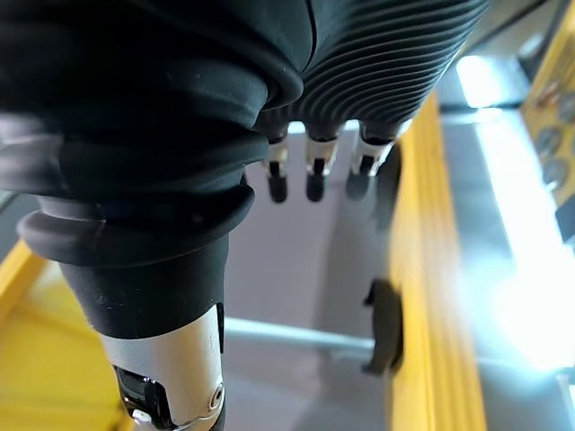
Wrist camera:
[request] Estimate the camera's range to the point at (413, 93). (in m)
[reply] 0.101 m
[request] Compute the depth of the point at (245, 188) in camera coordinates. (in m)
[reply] 0.082 m
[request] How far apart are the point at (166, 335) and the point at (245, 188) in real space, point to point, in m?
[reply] 0.047 m
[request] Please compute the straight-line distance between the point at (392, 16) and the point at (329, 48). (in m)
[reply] 0.018 m
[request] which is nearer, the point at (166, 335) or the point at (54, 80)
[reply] the point at (54, 80)
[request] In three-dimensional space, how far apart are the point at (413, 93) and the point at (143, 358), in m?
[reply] 0.126 m
